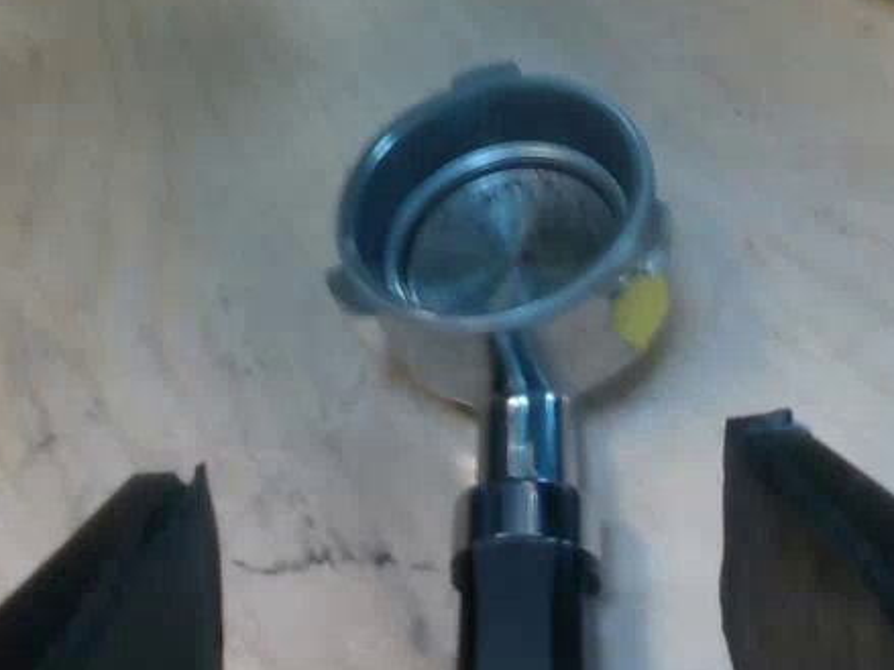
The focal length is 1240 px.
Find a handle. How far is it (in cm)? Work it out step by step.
Pixel: (526, 585)
Edge pixels: (461, 629), (581, 629)
Size in the image = 581 - 461 = 120 px
True size ≈ 1.9 cm
Distance from the camera = focal length · true size / size in the image = 1240 · 1.9 / 120 = 19.6 cm
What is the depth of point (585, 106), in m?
0.233
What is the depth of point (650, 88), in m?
0.280
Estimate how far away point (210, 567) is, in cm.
12.2
